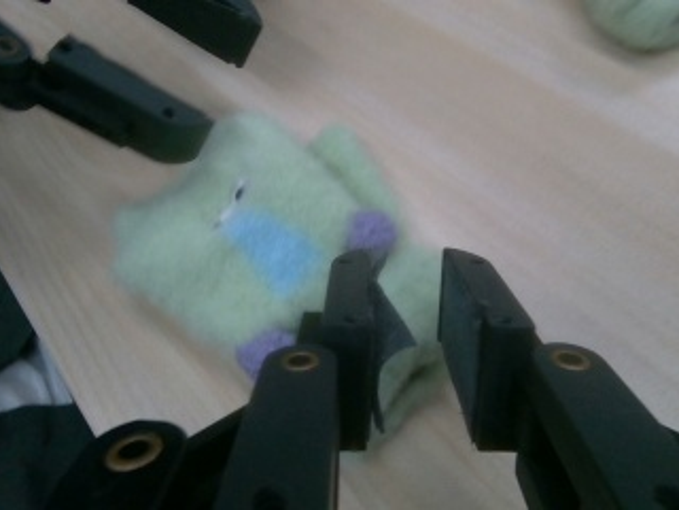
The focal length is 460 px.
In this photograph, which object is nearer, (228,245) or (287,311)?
(287,311)

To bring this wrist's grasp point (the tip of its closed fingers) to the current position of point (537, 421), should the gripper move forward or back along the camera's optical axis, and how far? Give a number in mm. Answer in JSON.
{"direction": "back", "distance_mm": 46}

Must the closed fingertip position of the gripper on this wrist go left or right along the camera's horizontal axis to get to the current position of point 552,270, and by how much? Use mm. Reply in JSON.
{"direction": "right", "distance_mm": 48}

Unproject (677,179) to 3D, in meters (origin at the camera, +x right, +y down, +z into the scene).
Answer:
(0.106, -0.024, 0.138)

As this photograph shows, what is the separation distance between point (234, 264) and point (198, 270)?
10 millimetres

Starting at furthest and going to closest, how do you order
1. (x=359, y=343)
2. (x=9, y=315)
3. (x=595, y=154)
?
(x=9, y=315) → (x=595, y=154) → (x=359, y=343)

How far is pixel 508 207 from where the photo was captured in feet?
0.479

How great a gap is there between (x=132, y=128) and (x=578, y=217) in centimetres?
13.6

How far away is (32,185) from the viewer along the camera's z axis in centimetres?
19.6

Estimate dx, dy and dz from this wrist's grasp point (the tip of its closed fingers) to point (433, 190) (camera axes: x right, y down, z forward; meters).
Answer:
(0.017, -0.028, 0.043)

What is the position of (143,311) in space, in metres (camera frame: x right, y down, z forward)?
(-0.066, 0.019, 0.158)

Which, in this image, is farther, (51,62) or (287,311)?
(51,62)

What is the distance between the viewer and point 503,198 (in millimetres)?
148

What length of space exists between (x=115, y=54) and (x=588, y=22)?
211 mm

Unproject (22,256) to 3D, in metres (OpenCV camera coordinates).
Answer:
(-0.120, 0.000, 0.181)

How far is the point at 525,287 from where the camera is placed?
0.437 feet

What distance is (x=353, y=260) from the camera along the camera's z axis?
93 mm

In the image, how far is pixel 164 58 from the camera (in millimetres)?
216

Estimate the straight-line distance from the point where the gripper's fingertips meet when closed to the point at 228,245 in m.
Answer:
0.049

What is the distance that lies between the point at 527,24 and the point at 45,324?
8.35 inches

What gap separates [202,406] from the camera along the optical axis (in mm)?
139

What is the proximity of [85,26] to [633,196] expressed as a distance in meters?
0.262

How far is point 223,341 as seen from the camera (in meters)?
0.120

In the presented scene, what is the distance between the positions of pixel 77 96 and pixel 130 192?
2.19 inches

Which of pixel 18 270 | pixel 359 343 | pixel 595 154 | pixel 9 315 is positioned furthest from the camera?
pixel 9 315

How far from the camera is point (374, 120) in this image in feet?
0.570

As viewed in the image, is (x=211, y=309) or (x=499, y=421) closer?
(x=499, y=421)
